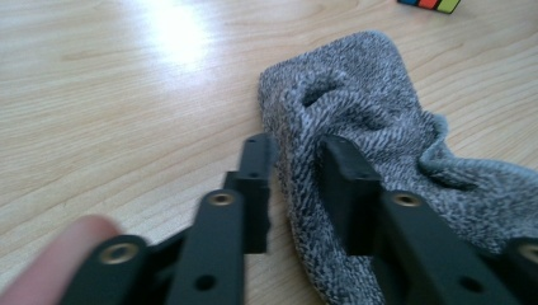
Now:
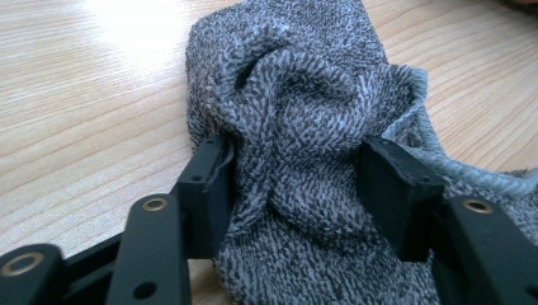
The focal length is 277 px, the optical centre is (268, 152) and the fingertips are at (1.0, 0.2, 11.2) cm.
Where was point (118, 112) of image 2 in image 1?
[207, 140]
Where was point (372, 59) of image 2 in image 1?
[405, 103]
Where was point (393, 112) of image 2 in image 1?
[424, 143]
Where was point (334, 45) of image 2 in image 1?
[372, 92]
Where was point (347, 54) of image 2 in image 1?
[383, 99]
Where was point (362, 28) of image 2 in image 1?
[397, 78]
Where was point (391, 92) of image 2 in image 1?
[420, 128]
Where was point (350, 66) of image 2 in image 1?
[390, 109]
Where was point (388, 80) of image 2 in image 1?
[417, 119]
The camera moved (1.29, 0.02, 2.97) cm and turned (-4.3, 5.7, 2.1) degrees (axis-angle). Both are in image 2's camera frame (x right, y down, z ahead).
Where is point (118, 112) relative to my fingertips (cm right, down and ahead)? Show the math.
Same point in image 1: (207, 140)
Lens distortion: small
Without the rotation = (207, 140) rotated by (4.3, -5.7, -2.1) degrees = (176, 121)
Shift in x = 176 − 118 = 58 px
Pixels from centre = 176 − 268 = -92 px
Depth = (focal length × move right − pixels from centre × move ahead) / shift = (277 × 1.29 − (-92) × 2.97) / 58 = (357.33 − (-273.24)) / 58 = 630.57 / 58 = 10.9 cm
Right of the camera = (x − centre x) × depth / focal length = (118 − 268) × 10.9 / 277 = -5.9 cm
Down from the camera = (y − centre y) × depth / focal length = (112 − 152) × 10.9 / 277 = -1.6 cm
Offset = (right, down, depth) − fingertips = (-5.9, -1.6, 10.9) − (1.0, 0.2, 11.2) = (-6.9, -1.8, -0.3) cm
Between the fingers? no
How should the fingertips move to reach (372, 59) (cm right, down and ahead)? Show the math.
Same point in image 1: (405, 103)
Lens distortion: small
Without the rotation = (405, 103) rotated by (4.3, -5.7, -2.1) degrees = (372, 79)
Shift in y = 79 − 59 = 20 px
Pixels from centre = 79 − 152 = -73 px
Depth = (focal length × move down − pixels from centre × move ahead) / shift = (277 × 0.02 − (-73) × 2.97) / 20 = (5.54 − (-216.81)) / 20 = 222.35 / 20 = 11.1 cm
Right of the camera = (x − centre x) × depth / focal length = (372 − 268) × 11.1 / 277 = 4.2 cm
Down from the camera = (y − centre y) × depth / focal length = (59 − 152) × 11.1 / 277 = -3.7 cm
Offset = (right, down, depth) − fingertips = (4.2, -3.7, 11.1) − (1.0, 0.2, 11.2) = (3.2, -3.9, -0.1) cm
Between the fingers? no
